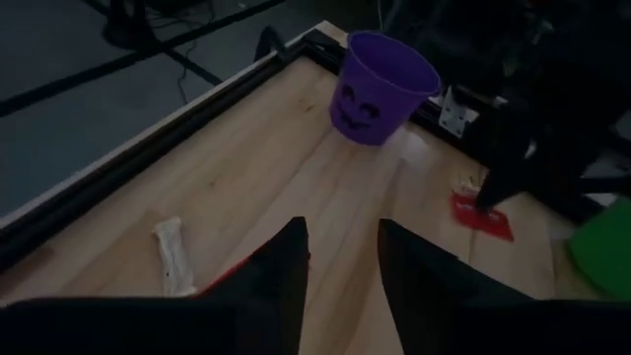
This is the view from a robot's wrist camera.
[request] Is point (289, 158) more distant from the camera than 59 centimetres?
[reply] no
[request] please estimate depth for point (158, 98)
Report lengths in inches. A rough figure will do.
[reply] 60 inches
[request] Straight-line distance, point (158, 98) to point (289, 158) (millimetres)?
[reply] 1354 millimetres
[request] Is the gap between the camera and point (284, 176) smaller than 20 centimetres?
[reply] no
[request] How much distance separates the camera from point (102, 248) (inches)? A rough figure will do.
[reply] 11 inches
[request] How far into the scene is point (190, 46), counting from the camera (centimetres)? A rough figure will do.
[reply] 184 centimetres
